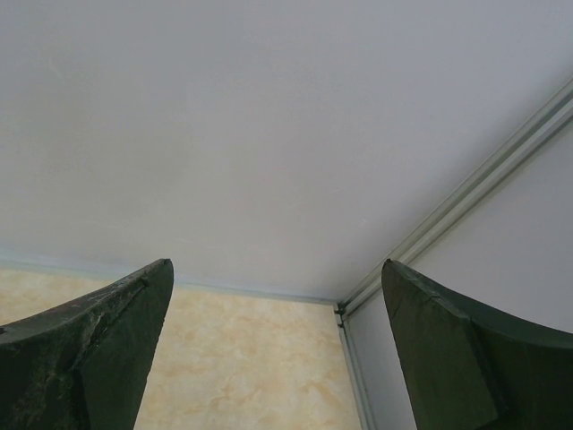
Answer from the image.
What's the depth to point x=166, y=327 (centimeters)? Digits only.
52.8
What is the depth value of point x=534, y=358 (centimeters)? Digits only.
6.2
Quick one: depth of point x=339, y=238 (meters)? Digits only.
0.589
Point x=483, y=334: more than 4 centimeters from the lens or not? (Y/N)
Y
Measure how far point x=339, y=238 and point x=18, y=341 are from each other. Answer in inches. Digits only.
21.4
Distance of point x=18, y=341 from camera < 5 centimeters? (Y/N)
N
